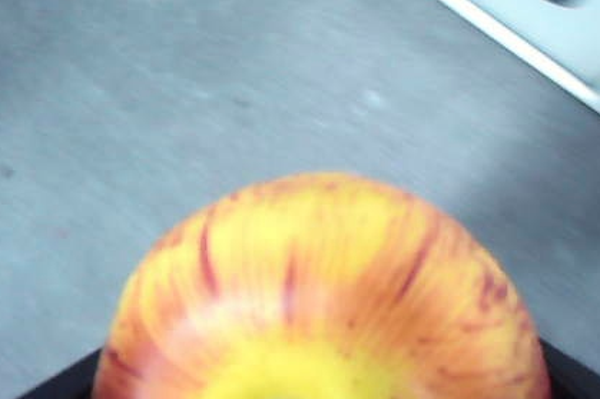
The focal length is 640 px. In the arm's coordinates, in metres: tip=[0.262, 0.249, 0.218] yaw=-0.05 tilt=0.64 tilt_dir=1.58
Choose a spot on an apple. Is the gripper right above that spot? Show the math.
Apple: pixel (318, 369)
Going straight down, the gripper lands at: (327, 357)
Error right in the image: about 0.000 m
Error up in the image: about -0.003 m
Image right, in the arm's axes = (cos(yaw), sin(yaw)) = (cos(-0.05), sin(-0.05)) = (0.999, -0.050)
Image up, in the arm's axes = (-sin(yaw), cos(yaw)) = (0.050, 0.999)
Move = error right * image right + error up * image up = 0.000 * (0.999, -0.050) + (-0.003) * (0.050, 0.999) = (0.000, -0.003) m
New position = tip + move = (0.262, 0.249) + (0.000, -0.003) = (0.262, 0.246) m
Length of the move = sqrt(0.000^2 + (-0.003)^2) = 0.003 m
Lined up (within 0.02 m)? 0.003 < 0.02, so yes
